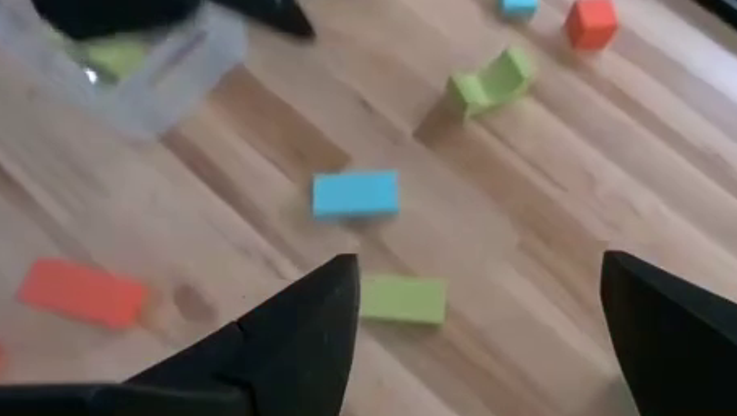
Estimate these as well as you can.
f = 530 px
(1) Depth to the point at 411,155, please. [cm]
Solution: Somewhere near 41.1 cm.
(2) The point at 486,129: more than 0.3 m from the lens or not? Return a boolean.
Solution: true
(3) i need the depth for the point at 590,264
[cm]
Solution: Maybe 38.0 cm.
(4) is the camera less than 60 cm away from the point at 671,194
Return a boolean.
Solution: true
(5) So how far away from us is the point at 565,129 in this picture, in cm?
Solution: 41.1 cm from the camera.
